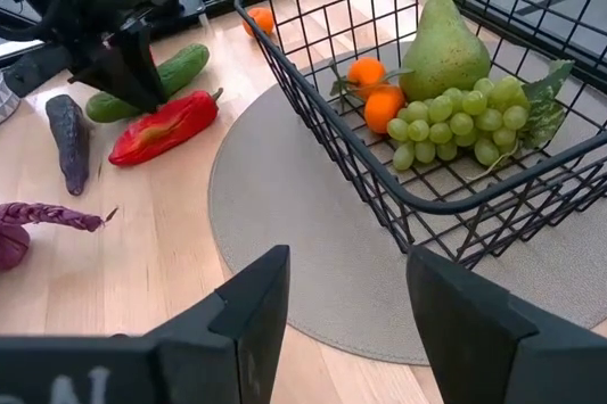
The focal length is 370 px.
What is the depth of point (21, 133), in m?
0.456
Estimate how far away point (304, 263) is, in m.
0.265
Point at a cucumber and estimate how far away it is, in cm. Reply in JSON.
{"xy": [182, 69], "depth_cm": 43.8}
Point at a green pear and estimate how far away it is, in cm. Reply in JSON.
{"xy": [450, 46], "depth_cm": 27.9}
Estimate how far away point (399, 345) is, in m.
0.217
